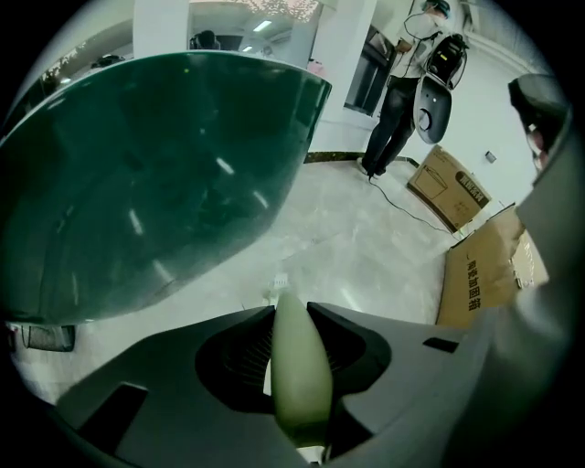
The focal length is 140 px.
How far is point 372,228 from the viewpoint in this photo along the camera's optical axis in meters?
0.72

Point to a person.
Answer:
(402, 82)

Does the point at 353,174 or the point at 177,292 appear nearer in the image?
the point at 177,292

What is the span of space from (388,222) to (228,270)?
0.92 meters

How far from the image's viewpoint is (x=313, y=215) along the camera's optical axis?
689 millimetres

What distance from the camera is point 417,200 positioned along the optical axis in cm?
107.6

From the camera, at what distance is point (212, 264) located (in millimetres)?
439

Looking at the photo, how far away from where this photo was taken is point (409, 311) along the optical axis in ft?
1.57

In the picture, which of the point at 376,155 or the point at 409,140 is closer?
the point at 376,155

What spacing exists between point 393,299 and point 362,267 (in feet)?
0.68

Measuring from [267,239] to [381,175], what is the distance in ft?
4.25

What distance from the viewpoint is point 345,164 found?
3.627 ft

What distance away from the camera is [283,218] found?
64.5 cm

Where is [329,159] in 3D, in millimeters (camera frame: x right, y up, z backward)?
(305, 640, -1061)

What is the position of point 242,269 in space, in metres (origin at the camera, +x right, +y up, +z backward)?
(-0.185, -0.124, -0.482)

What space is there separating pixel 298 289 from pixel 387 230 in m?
0.64

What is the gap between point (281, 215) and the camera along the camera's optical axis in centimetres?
65.1

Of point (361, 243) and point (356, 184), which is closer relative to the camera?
point (361, 243)
